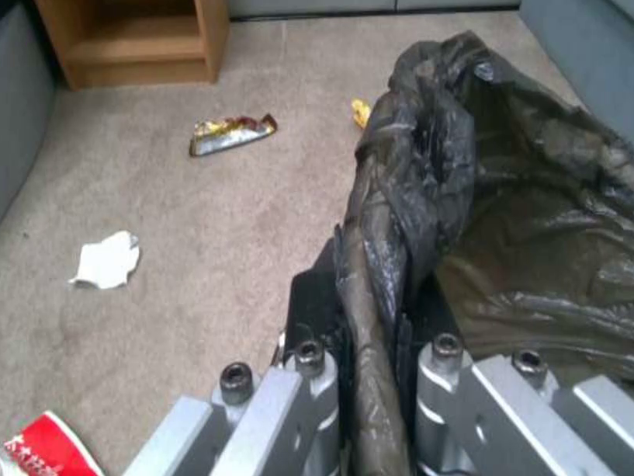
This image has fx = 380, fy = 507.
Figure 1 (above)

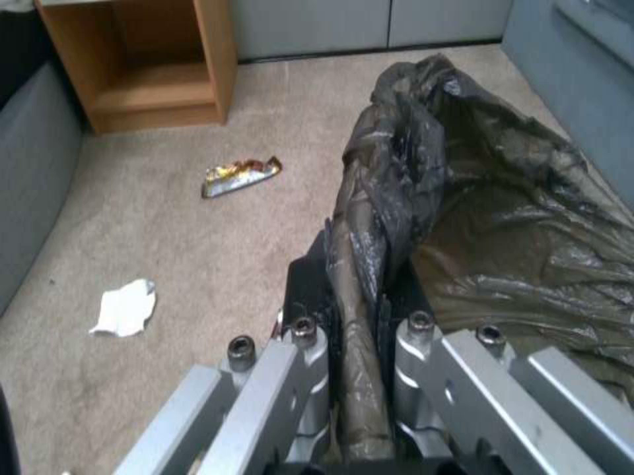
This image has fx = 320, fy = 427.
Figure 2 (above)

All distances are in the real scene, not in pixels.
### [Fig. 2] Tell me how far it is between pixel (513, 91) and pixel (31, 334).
131.5 cm

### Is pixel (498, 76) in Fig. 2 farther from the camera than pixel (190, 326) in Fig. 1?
yes

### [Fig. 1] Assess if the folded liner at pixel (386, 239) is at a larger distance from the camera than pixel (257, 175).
no

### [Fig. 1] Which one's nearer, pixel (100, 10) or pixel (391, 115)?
pixel (391, 115)

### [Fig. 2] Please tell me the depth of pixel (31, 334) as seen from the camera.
60.4 cm

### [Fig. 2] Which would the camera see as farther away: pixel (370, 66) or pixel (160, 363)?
pixel (370, 66)

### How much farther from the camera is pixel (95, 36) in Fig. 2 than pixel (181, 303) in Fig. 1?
29.2 cm

